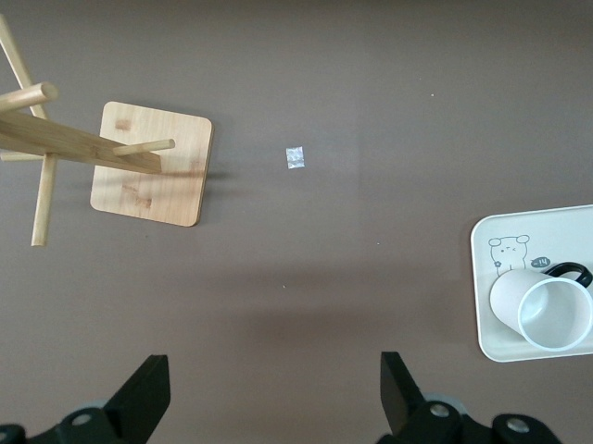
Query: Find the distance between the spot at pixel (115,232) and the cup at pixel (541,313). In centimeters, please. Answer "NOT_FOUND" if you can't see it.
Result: 64.6cm.
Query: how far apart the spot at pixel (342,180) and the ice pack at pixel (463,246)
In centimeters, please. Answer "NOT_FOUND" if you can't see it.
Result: NOT_FOUND
